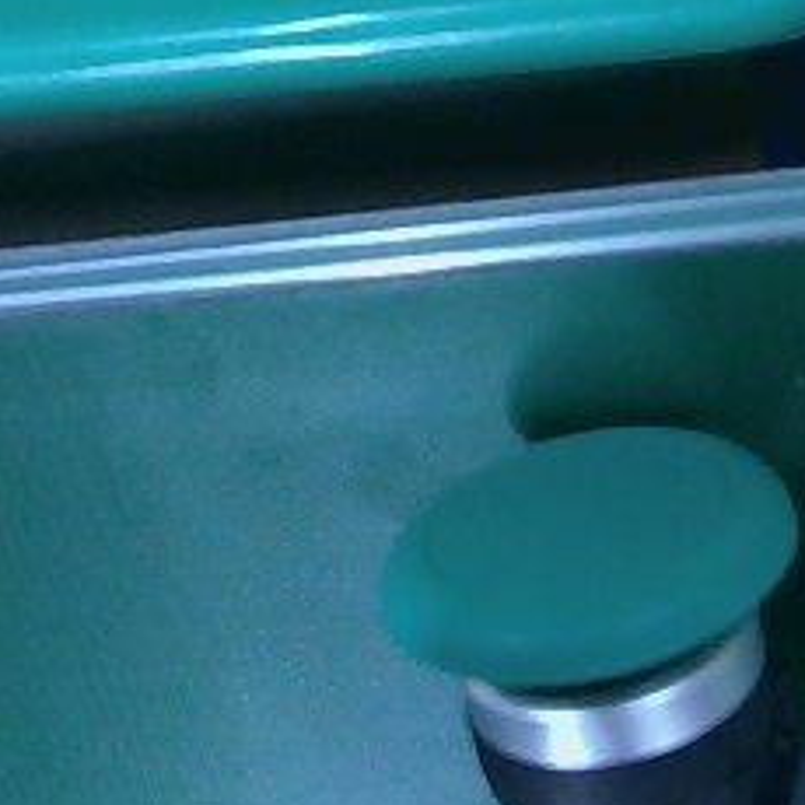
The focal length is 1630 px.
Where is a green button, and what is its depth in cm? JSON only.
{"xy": [607, 551], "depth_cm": 15.2}
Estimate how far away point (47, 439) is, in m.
0.182
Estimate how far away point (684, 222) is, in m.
0.160
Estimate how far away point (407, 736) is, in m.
0.182
